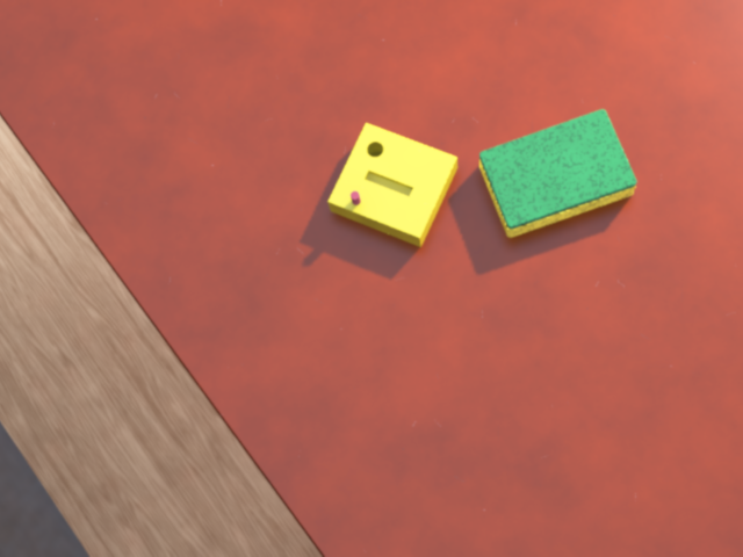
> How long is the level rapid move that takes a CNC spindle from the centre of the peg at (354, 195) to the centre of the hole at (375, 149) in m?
approximately 0.050 m
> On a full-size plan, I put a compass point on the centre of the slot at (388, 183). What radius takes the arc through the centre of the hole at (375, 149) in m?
approximately 0.034 m
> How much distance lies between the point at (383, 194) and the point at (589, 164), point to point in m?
approximately 0.176 m
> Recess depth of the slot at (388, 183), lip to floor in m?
approximately 0.006 m
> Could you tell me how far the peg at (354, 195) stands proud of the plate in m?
approximately 0.015 m
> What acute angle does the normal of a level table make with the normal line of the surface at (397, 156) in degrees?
approximately 0°
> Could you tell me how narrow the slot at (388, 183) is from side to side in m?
approximately 0.009 m
